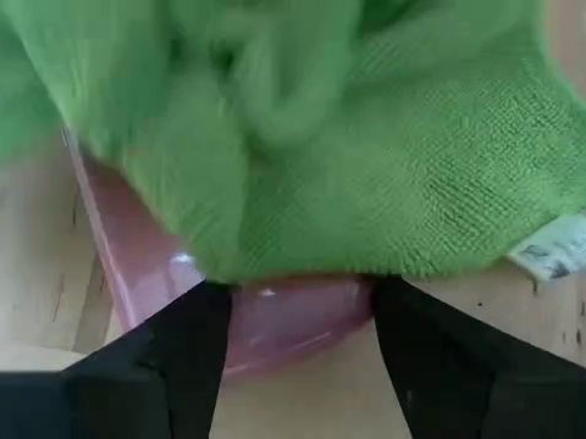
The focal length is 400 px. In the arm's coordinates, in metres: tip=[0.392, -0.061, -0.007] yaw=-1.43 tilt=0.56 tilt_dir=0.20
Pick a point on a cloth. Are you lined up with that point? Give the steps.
Cloth: pixel (413, 142)
Going straight down, the gripper lands at: (304, 292)
Gap right in the image ≈ 0.032 m
Gap up in the image ≈ 0.042 m
Image right, in the arm's axes = (cos(yaw), sin(yaw)) = (cos(-1.43), sin(-1.43)) = (0.140, -0.990)
Image up, in the arm's axes = (-sin(yaw), cos(yaw)) = (0.990, 0.140)
Move = gap right × image right + gap up × image up = 0.032 × (0.140, -0.990) + 0.042 × (0.990, 0.140) = (0.046, -0.026) m
New position = tip + move = (0.392, -0.061) + (0.046, -0.026) = (0.438, -0.087) m
Length of the move = √(0.046² + (-0.026)²) = 0.053 m
Lined up (within 0.02 m)? 0.053 ≥ 0.02, so no
